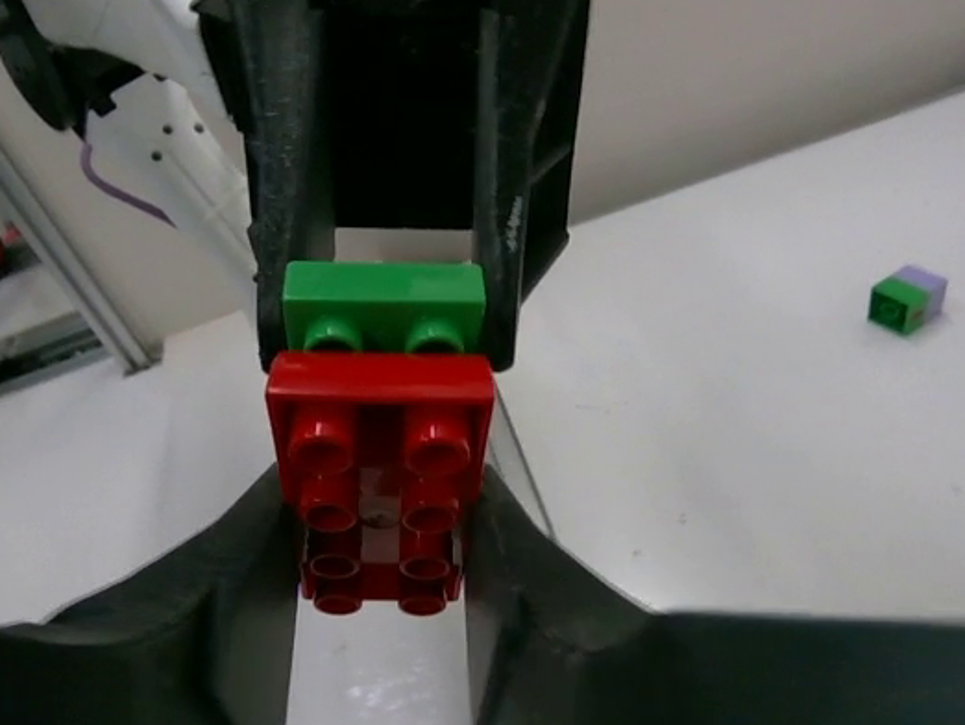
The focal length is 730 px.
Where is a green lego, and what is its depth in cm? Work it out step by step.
Location: (416, 307)
Opposite edges: (283, 304), (483, 309)
Size in pixels = sqrt((483 - 283)**2 + (309 - 304)**2) = 200 px
True size ~ 3.1 cm
Distance from the camera = focal length * true size / size in pixels = 730 * 3.1 / 200 = 11.3 cm
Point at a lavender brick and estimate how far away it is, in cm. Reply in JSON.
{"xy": [934, 283], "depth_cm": 52.1}
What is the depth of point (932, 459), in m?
0.457
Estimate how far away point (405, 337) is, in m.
0.114
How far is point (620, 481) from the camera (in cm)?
51.9
